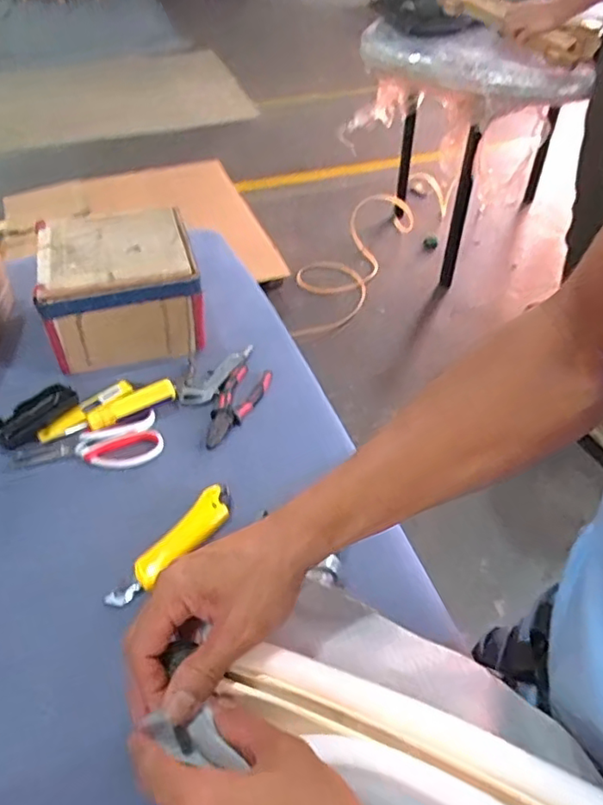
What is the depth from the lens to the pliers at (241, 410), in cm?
74.8
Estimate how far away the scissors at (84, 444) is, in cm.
70.2
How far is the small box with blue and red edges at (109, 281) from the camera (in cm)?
84.9
